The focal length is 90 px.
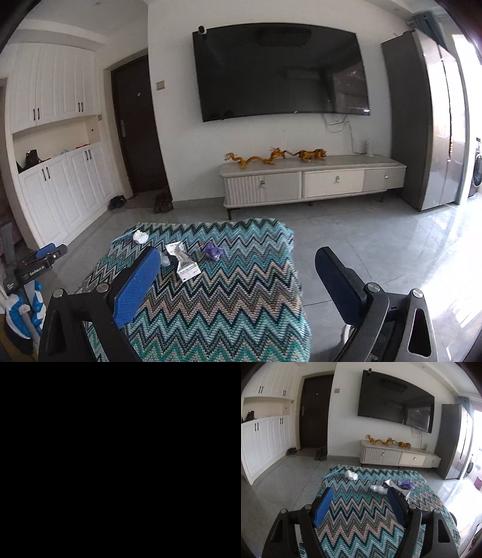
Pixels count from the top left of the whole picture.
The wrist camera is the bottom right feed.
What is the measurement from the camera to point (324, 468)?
1.407 meters

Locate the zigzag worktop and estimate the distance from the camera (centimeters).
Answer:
(361, 527), 23.0 centimeters

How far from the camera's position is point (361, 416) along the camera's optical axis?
1.309 meters

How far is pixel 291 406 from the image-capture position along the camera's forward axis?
142.4cm

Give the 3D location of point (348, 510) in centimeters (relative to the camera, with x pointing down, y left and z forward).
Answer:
(15.9, 4.1, 28.6)

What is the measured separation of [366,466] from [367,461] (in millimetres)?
102

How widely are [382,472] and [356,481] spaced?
0.181m

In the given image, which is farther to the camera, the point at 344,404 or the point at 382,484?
the point at 344,404

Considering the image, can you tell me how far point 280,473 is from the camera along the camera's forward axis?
110.0cm

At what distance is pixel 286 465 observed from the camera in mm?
1330

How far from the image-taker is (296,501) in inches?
29.78

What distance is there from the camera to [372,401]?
1207 millimetres

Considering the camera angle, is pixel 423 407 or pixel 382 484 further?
pixel 423 407

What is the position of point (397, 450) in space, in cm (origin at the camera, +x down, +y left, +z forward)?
(-21.5, -59.2, 137.4)

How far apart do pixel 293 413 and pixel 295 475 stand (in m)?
1.580

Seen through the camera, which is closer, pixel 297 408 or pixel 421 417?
pixel 421 417

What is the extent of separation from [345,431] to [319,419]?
980mm

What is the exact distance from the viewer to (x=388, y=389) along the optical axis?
1109 millimetres
